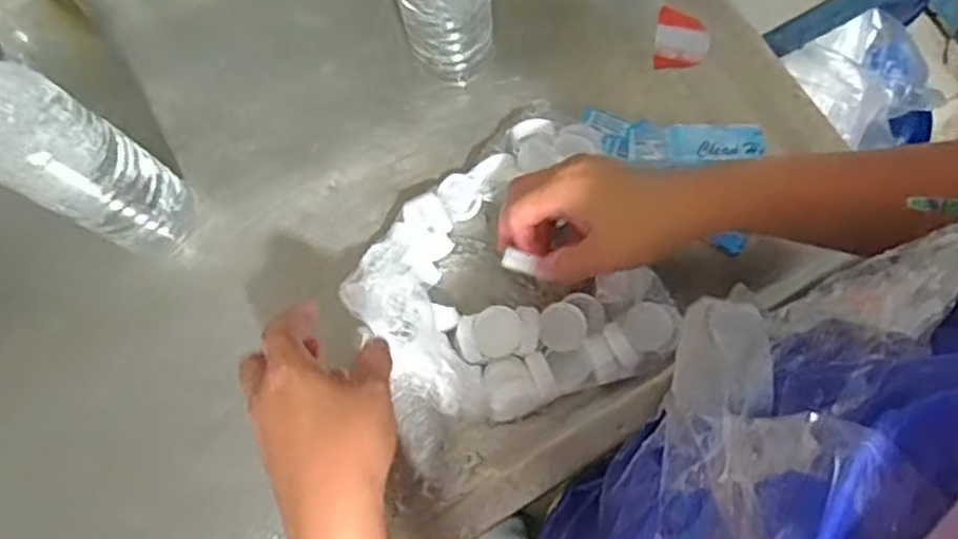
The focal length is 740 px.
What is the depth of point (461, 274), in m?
0.469
